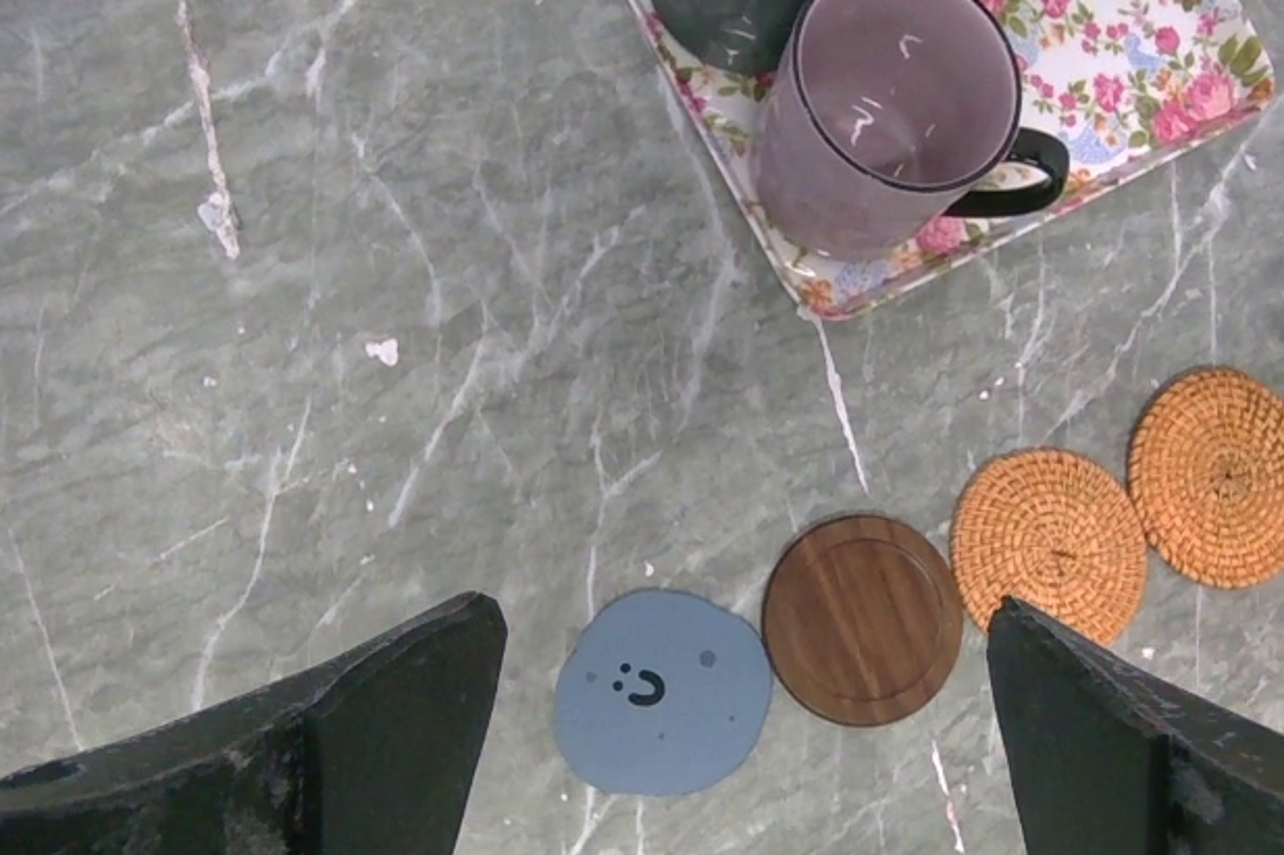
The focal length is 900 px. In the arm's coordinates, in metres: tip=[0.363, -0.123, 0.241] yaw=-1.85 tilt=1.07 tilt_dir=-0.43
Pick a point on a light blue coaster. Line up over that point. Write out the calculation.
Light blue coaster: at (664, 689)
Going straight down, the gripper lands at: (620, 633)
Error right in the image ≈ 0.019 m
Error up in the image ≈ -0.022 m
Image right, in the arm's axes = (cos(yaw), sin(yaw)) = (cos(-1.85), sin(-1.85)) = (-0.276, -0.961)
Image up, in the arm's axes = (-sin(yaw), cos(yaw)) = (0.961, -0.276)
Move = error right × image right + error up × image up = 0.019 × (-0.276, -0.961) + (-0.022) × (0.961, -0.276) = (-0.026, -0.012) m
New position = tip + move = (0.363, -0.123) + (-0.026, -0.012) = (0.337, -0.135) m
Length of the move = √((-0.026)² + (-0.012)²) = 0.029 m
Lined up to begin with (within 0.02 m)? 0.029 ≥ 0.02, so no
